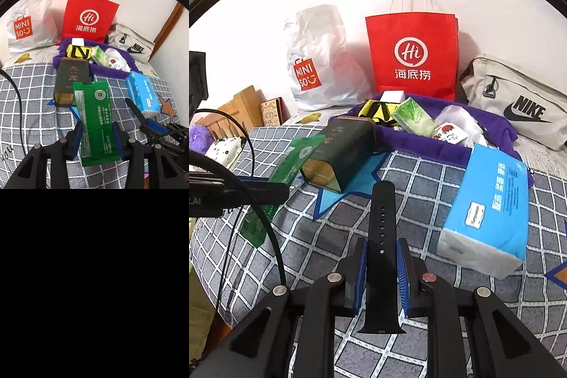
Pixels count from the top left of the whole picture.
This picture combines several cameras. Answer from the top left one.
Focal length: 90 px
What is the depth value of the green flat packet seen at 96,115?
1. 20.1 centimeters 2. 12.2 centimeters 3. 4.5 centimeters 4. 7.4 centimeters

2. 12.2 centimeters

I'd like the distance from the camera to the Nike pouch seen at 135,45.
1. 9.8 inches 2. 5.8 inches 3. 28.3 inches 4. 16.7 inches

4. 16.7 inches

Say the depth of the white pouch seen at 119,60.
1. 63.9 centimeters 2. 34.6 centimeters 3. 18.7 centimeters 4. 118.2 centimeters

2. 34.6 centimeters

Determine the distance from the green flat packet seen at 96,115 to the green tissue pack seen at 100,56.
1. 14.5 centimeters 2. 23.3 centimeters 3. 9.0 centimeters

2. 23.3 centimeters

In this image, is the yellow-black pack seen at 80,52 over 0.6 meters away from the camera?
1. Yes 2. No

2. No

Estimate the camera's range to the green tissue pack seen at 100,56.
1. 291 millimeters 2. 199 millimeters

1. 291 millimeters

